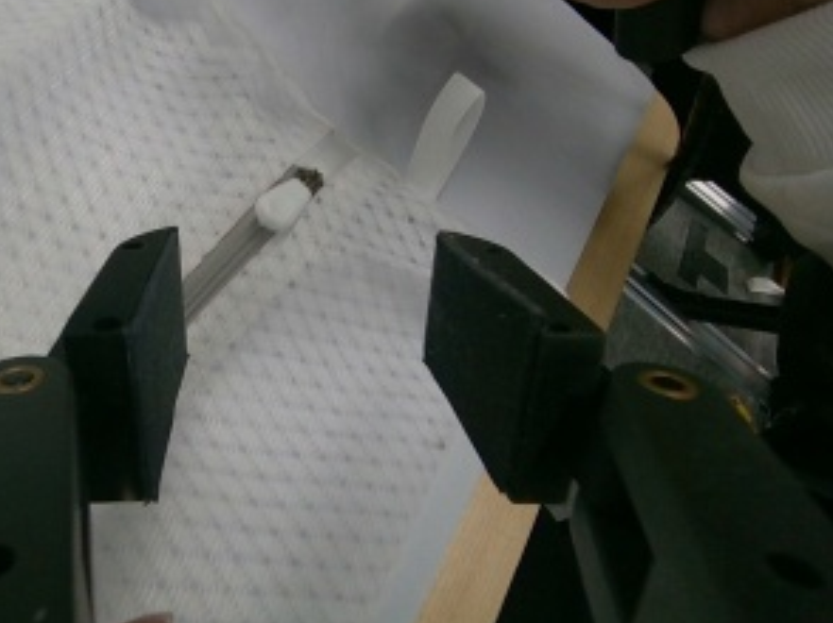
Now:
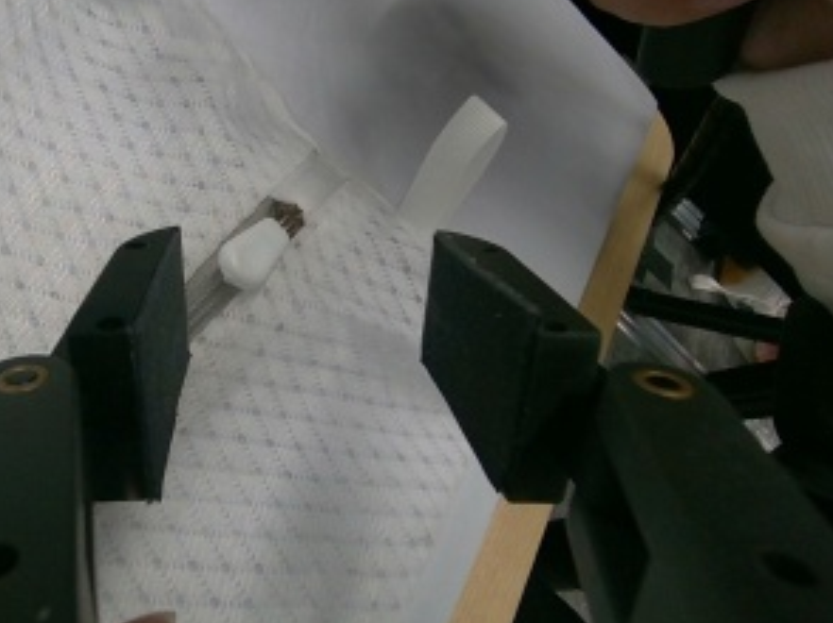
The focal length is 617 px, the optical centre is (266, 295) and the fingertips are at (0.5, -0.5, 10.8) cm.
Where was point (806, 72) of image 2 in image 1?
[758, 38]
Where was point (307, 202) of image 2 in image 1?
[326, 168]
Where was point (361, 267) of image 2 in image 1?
[372, 219]
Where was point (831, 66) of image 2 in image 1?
[775, 28]
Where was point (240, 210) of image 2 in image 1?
[271, 175]
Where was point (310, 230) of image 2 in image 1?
[328, 189]
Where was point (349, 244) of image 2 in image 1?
[362, 201]
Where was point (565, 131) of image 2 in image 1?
[561, 114]
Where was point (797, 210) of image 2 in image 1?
[771, 163]
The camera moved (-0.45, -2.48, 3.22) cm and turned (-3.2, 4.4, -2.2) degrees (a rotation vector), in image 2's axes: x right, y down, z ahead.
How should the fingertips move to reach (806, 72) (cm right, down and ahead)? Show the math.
Match in image 1: (758, 38)
Lens distortion: small
Without the rotation = (758, 38) rotated by (3.2, -4.4, 2.2) degrees = (705, 30)
Disparity in x = 705 - 806 = -101 px
Pixels from centre = 705 - 266 = 439 px
Depth = (focal length · move right - pixels from centre · move ahead) / disparity = (617 · (-0.45) - 439 · 3.22) / (-101) = (-277.65 - 1413.58) / (-101) = -1691.23 / (-101) = 16.7 cm
Right of the camera = (x - centre x) · depth / focal length = (806 - 266) · 16.7 / 617 = 14.6 cm
Down from the camera = (y - centre y) · depth / focal length = (72 - 295) · 16.7 / 617 = -6.0 cm
Offset = (right, down, depth) - fingertips = (14.6, -6.0, 16.7) - (0.5, -0.5, 10.8) = (14.1, -5.5, 5.9) cm
Between the fingers? no
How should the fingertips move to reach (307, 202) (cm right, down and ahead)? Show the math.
Match in image 1: (326, 168)
Lens distortion: small
Without the rotation = (326, 168) rotated by (3.2, -4.4, 2.2) degrees = (284, 134)
Disparity in y = 134 - 202 = -68 px
Pixels from centre = 134 - 295 = -161 px
Depth = (focal length · move down - pixels from centre · move ahead) / disparity = (617 · (-2.48) - (-161) · 3.22) / (-68) = (-1530.16 - (-518.42)) / (-68) = -1011.74 / (-68) = 14.9 cm
Right of the camera = (x - centre x) · depth / focal length = (307 - 266) · 14.9 / 617 = 1.0 cm
Down from the camera = (y - centre y) · depth / focal length = (202 - 295) · 14.9 / 617 = -2.2 cm
Offset = (right, down, depth) - fingertips = (1.0, -2.2, 14.9) - (0.5, -0.5, 10.8) = (0.5, -1.7, 4.1) cm
Between the fingers? no
